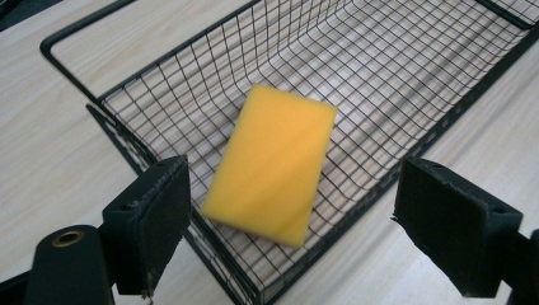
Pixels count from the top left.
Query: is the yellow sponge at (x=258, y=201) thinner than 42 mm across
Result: no
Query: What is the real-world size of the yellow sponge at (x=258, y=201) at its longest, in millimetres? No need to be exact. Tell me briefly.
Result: 105 mm or so.
